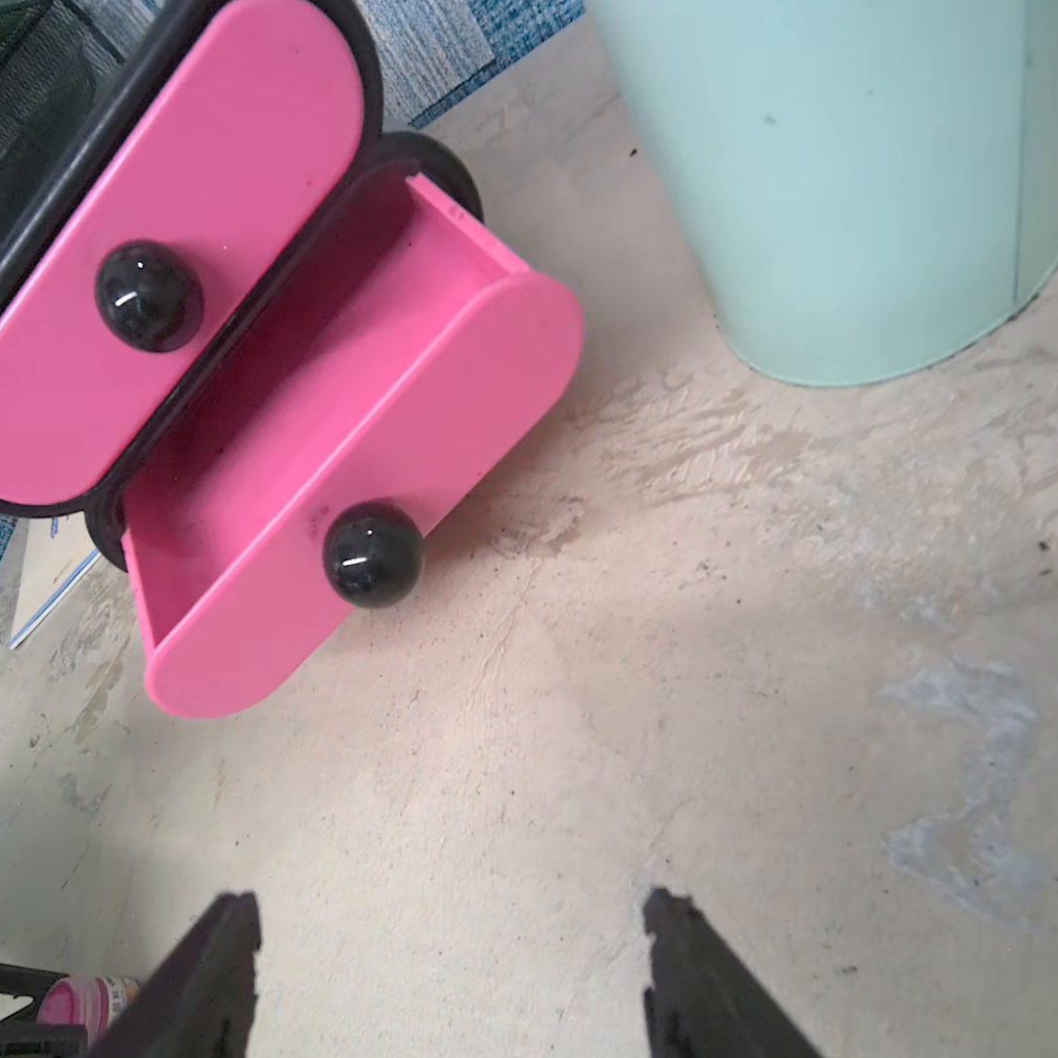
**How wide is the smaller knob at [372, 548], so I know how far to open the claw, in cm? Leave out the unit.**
2.8

